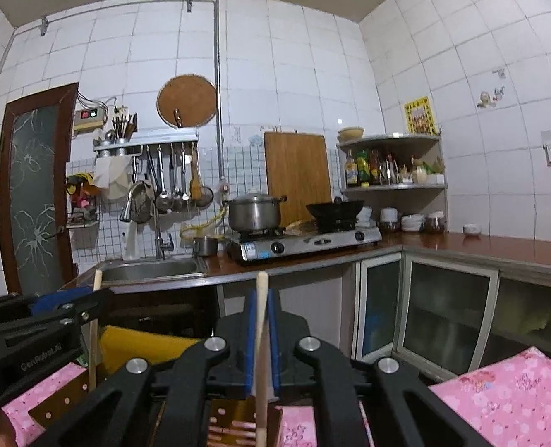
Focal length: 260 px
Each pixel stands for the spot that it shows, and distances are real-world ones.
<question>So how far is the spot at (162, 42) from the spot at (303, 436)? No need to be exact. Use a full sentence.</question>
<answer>Between the spot at (162, 42) and the spot at (303, 436), the distance is 191 centimeters.</answer>
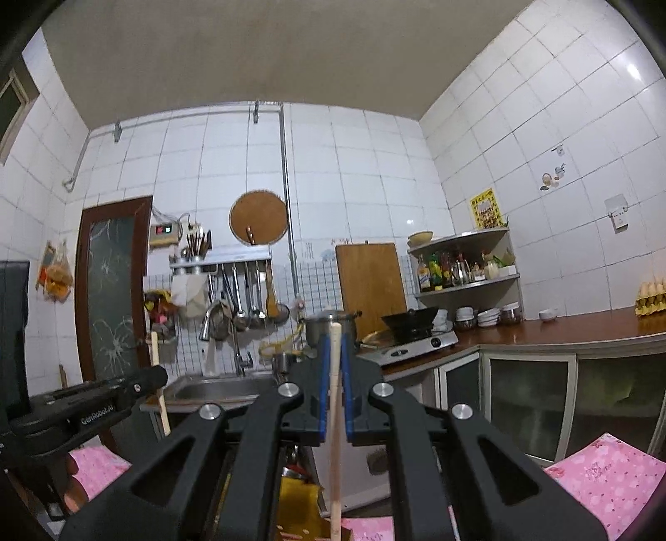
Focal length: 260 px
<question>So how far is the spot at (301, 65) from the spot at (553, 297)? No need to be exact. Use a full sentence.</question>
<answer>Between the spot at (301, 65) and the spot at (553, 297), the distance is 225 centimeters.</answer>
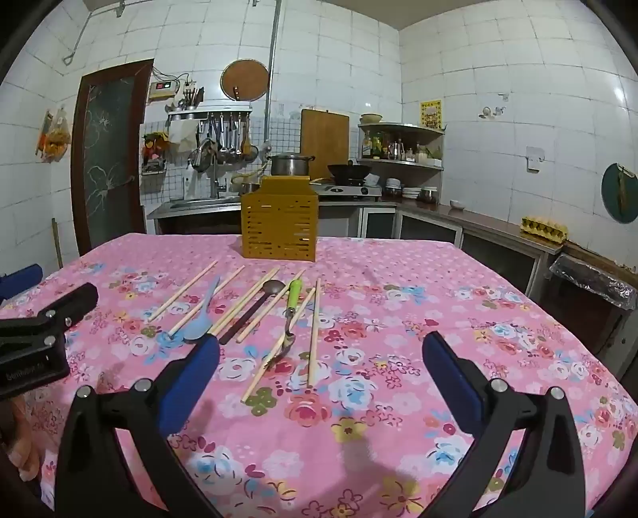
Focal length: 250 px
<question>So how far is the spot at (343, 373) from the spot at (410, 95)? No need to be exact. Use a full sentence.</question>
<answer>Between the spot at (343, 373) and the spot at (410, 95), the distance is 253 centimeters.</answer>
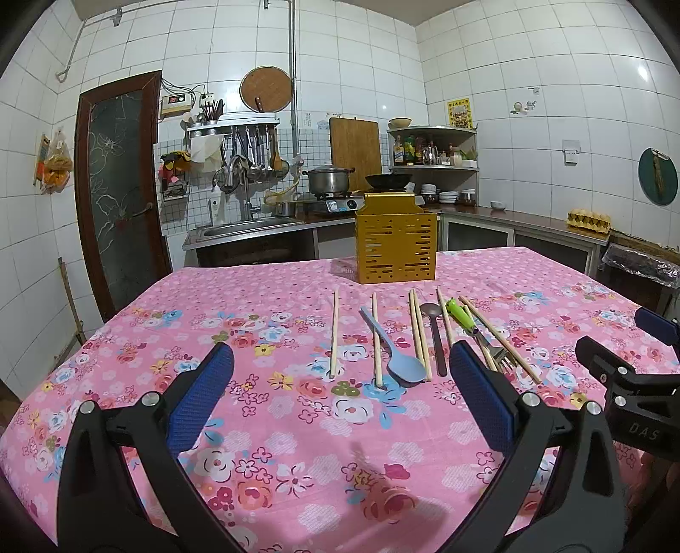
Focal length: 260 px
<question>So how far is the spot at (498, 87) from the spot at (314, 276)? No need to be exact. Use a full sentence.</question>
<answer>Between the spot at (498, 87) and the spot at (314, 276), the distance is 209 centimeters.</answer>
